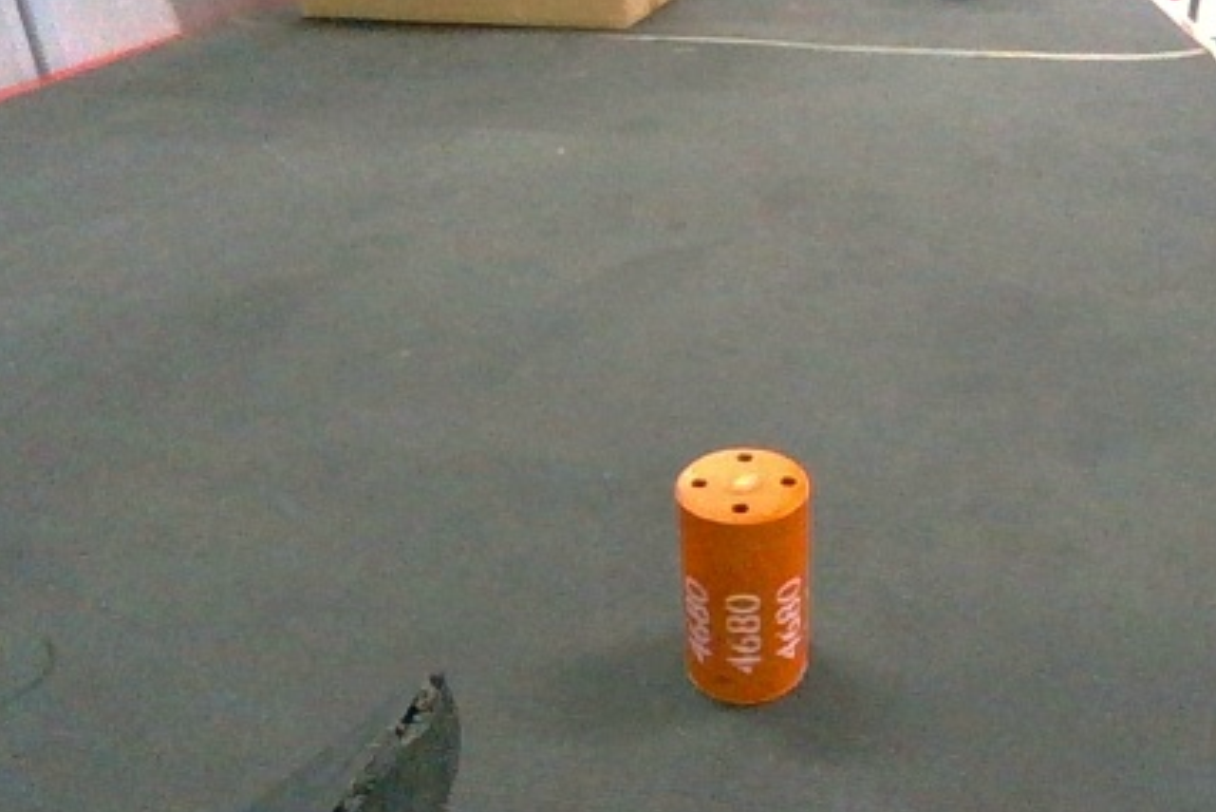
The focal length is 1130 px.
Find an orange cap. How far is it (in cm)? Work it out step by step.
Location: (747, 576)
Opposite edges: (741, 448), (741, 705)
Size in the image = 705 − 448 = 257 px
Physical size ≈ 9.1 cm
Distance = focal length × physical size / size in the image = 1130 × 9.1 / 257 = 40.0 cm
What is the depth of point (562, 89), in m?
1.20
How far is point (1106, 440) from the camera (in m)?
0.57
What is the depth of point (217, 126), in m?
1.07
